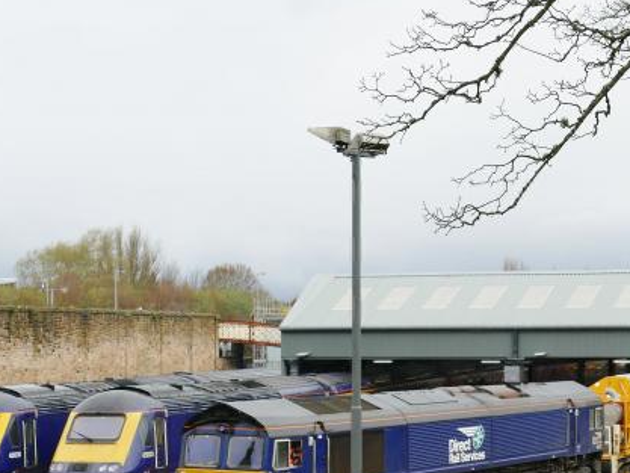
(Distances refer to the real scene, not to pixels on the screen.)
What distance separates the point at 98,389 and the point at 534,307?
1383 centimetres

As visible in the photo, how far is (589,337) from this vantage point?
1421 inches

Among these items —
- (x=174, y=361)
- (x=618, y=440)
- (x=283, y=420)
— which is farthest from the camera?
(x=174, y=361)

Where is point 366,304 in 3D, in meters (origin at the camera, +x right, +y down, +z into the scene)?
(1.69, 2.24, 40.62)

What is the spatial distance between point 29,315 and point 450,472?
23.1 metres

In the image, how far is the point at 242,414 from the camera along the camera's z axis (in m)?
22.1

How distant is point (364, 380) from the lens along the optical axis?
40.8 m

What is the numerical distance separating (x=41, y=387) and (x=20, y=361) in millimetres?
13917

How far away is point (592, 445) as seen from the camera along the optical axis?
30.0 m

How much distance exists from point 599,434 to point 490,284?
435 inches

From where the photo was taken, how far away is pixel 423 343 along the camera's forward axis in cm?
3837

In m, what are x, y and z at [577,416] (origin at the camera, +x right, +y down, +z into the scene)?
(6.37, 4.36, 29.48)

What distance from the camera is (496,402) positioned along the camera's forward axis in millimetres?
26910

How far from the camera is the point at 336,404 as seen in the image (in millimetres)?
24102

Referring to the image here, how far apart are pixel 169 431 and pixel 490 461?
708 cm

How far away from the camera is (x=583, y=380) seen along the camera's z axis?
48718mm

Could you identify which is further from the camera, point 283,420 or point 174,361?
point 174,361

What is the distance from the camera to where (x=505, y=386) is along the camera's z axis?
29286 mm

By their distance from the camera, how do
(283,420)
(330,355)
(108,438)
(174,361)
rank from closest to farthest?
(283,420)
(108,438)
(330,355)
(174,361)

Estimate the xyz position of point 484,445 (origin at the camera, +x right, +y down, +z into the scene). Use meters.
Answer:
(3.64, 4.49, 26.27)

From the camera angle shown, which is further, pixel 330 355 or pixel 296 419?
pixel 330 355

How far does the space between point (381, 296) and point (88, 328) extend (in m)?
12.8

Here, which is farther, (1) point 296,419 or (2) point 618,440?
(2) point 618,440
